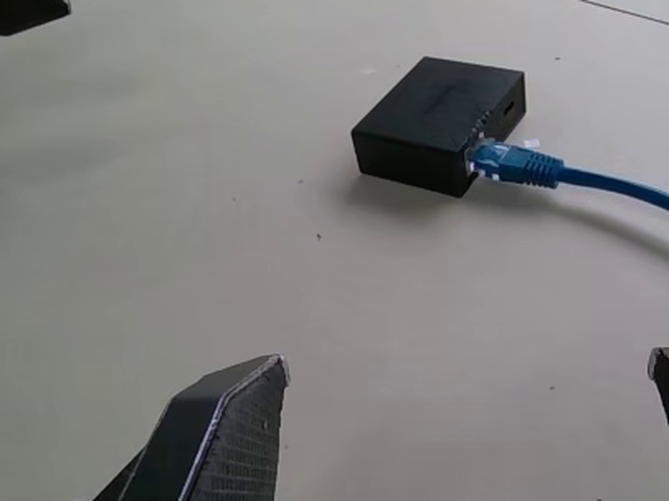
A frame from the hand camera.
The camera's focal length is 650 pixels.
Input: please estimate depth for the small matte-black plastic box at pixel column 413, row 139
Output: Looks like 0.227 m.
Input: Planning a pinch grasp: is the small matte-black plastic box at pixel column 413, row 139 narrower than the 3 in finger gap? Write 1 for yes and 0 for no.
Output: 1
